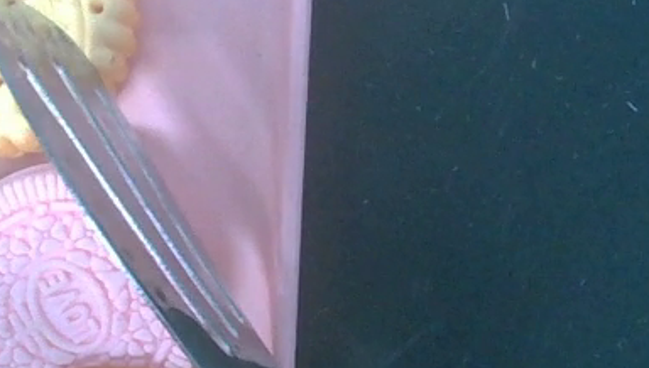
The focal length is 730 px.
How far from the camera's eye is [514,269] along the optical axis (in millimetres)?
129

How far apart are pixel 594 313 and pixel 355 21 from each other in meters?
0.068

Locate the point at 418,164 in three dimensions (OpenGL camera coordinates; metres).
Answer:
(0.017, 0.003, -0.130)

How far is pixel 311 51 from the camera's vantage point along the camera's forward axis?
0.434 ft

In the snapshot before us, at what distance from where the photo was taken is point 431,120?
13.1 cm

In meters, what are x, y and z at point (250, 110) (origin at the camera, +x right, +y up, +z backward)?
(-0.013, 0.013, -0.129)

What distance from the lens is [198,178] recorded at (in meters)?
0.128

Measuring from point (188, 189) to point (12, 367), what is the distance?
0.039m

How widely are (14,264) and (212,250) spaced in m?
0.031

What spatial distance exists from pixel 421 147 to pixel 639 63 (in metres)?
0.043

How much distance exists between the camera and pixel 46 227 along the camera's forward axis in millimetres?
118

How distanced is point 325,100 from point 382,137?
0.012m

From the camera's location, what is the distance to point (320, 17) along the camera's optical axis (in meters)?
0.133

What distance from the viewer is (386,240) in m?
0.130

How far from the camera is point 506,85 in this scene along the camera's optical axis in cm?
13.1

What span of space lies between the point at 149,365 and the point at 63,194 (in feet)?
0.100

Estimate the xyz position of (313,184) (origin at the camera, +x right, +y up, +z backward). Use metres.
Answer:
(-0.002, 0.000, -0.131)

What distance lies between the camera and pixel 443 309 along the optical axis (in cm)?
12.9
